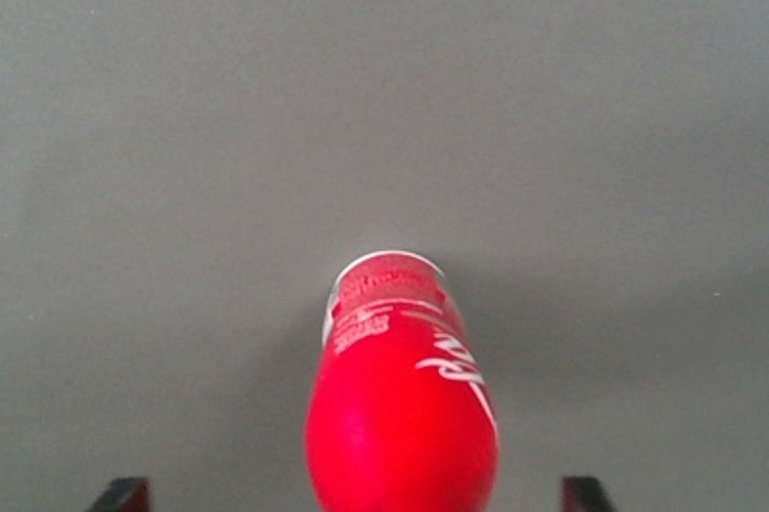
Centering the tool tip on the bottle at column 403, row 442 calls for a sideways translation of 12 millimetres right.
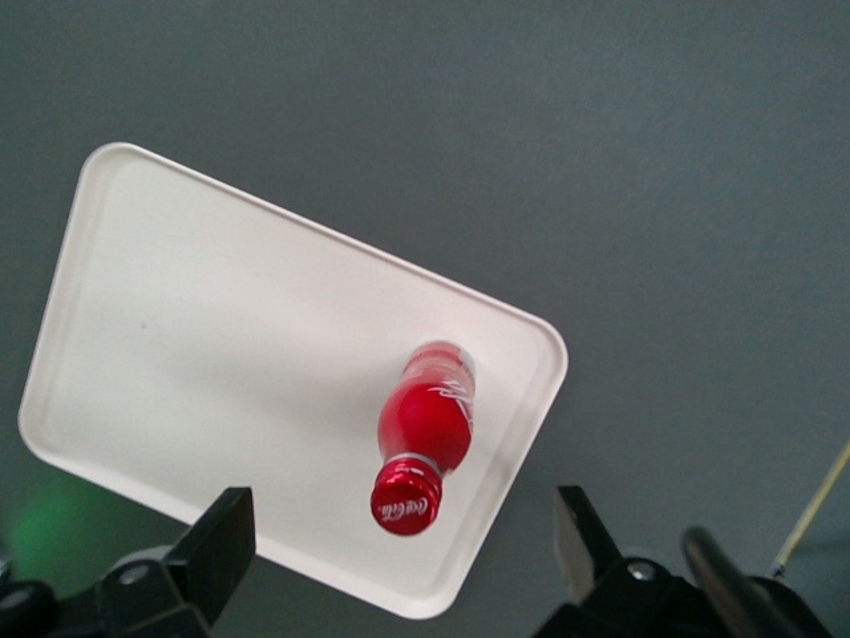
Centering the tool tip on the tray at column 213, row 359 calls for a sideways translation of 149 millimetres left.
